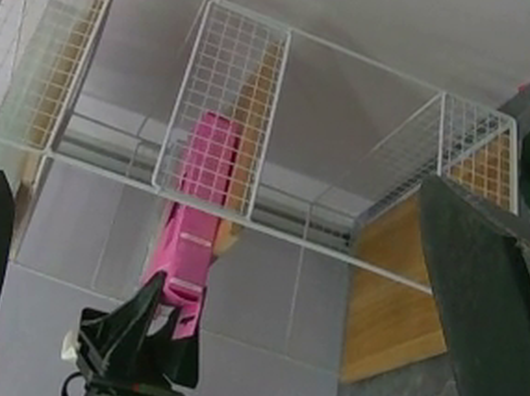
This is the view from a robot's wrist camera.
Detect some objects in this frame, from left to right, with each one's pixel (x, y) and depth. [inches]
wooden board: [254, 104]; 25.5 in
wooden board: [390, 324]; 30.0 in

